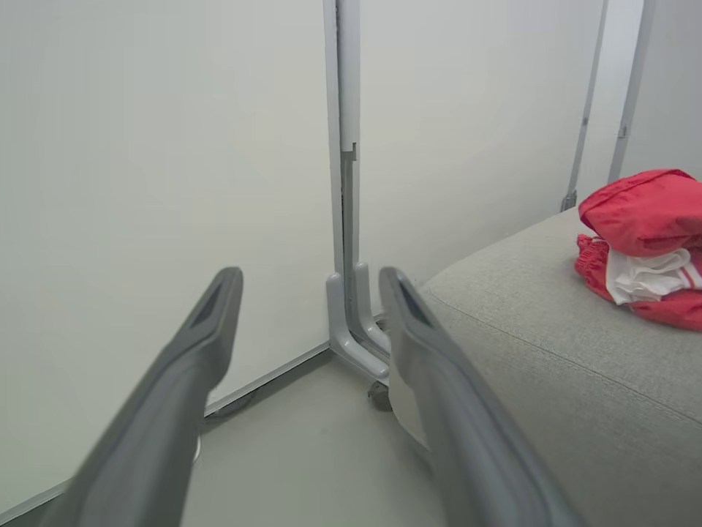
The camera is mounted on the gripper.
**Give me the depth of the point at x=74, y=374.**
18.9 inches

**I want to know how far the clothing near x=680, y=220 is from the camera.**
13.7 inches

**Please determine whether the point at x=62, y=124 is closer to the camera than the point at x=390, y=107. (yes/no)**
yes

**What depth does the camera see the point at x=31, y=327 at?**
16.8 inches

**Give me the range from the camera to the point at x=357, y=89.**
26.0 inches

